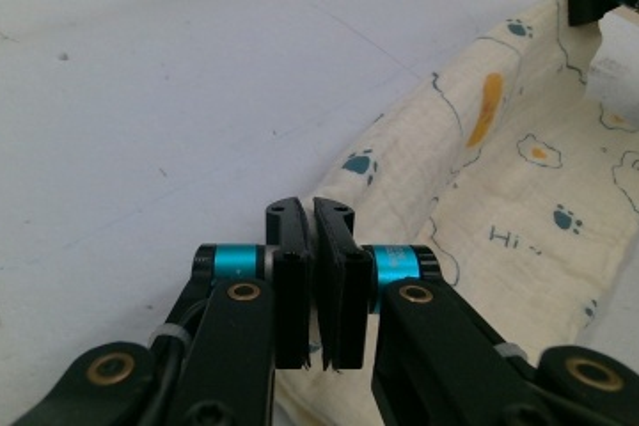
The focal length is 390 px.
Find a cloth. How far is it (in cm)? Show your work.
Position in the image: (490, 173)
Endpoints: (426, 82), (615, 270)
Size in the image = sqrt((615 - 426)**2 + (270 - 82)**2) = 267 px
Physical size ~ 13.8 cm
Distance = focal length * physical size / size in the image = 390 * 13.8 / 267 = 20.2 cm
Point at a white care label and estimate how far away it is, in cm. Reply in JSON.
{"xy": [616, 66], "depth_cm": 33.9}
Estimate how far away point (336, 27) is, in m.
0.292
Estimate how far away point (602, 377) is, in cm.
5.4
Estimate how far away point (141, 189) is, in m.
0.174
